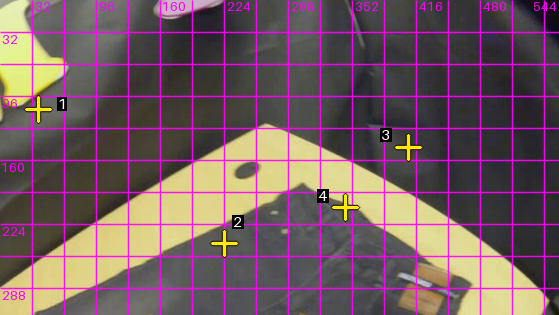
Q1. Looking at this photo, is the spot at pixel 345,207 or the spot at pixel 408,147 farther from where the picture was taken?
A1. The spot at pixel 408,147.

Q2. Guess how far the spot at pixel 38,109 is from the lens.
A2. Approximately 387 millimeters.

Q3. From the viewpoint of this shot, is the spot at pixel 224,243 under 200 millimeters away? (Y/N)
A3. N.

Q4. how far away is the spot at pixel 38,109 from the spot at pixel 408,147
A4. Approximately 1110 millimeters.

